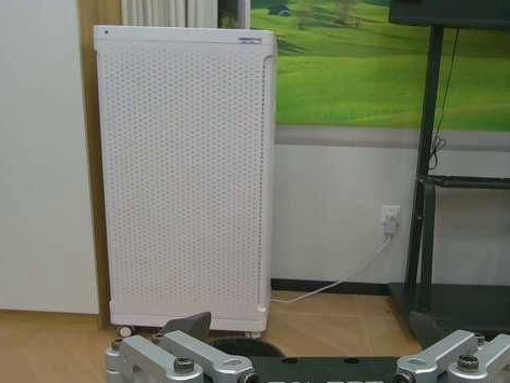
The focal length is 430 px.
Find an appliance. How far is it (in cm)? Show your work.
Position in the image: (185, 174)
Opposite edges: (104, 177), (272, 179)
Size in pixels = sqrt((272 - 104)**2 + (179 - 177)**2) = 168 px
Real size ~ 56.3 cm
Distance from the camera = focal length * real size / size in pixels = 430 * 56.3 / 168 = 144.1 cm
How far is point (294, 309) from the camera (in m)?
1.838
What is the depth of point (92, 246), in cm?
148.7
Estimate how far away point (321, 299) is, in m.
1.946
